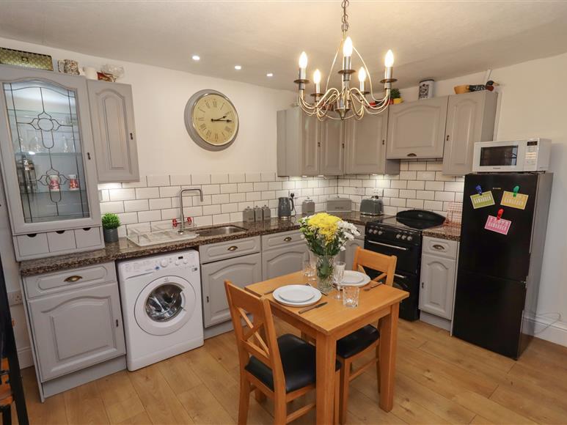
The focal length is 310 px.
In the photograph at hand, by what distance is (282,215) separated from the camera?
11.9ft

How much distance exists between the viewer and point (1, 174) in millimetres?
1995

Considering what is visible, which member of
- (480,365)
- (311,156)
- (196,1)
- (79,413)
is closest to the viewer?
(196,1)

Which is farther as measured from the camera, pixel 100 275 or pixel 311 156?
pixel 311 156

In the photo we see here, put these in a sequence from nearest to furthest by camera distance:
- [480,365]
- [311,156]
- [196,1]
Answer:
[196,1]
[480,365]
[311,156]

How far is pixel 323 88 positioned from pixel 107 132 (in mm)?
2258

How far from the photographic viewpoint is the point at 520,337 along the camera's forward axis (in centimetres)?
243

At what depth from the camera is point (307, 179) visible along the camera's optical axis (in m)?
4.05

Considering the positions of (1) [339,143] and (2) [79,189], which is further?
(1) [339,143]

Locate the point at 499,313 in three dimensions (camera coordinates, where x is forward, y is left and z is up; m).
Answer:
(2.50, -1.75, -0.81)

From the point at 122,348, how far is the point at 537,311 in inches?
140

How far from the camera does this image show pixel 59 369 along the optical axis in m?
2.08

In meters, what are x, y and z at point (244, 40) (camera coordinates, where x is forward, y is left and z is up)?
(2.17, 0.27, 1.21)

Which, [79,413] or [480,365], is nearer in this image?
[79,413]

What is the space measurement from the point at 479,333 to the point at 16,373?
10.1 feet

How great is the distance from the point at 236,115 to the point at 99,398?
2702 millimetres

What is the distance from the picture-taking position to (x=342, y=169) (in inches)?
155

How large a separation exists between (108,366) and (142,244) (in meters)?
0.94

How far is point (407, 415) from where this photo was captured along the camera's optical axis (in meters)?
1.92

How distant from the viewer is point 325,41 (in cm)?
217

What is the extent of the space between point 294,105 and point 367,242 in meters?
1.77

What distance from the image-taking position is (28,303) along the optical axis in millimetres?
1947

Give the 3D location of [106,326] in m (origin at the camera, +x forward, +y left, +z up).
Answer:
(2.23, 1.28, -0.83)
